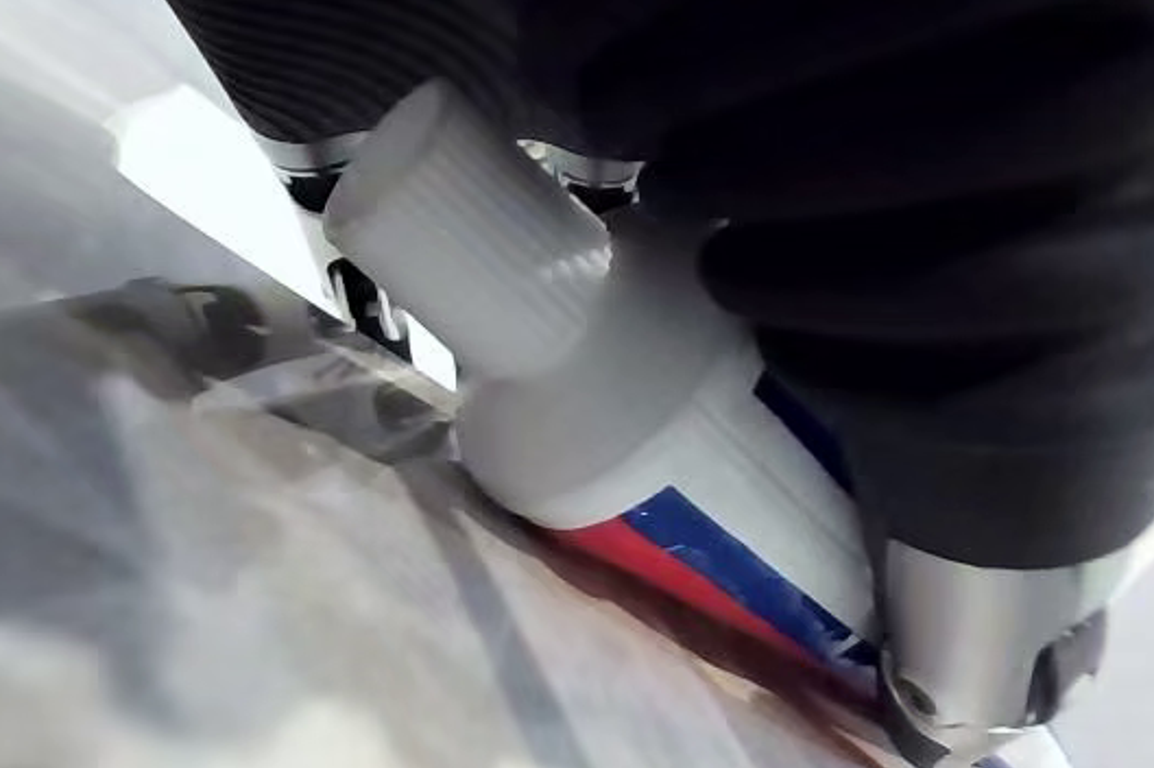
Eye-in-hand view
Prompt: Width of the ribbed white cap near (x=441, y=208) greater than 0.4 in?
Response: Yep.

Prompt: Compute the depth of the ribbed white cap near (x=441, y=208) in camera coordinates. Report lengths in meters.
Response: 0.074 m.

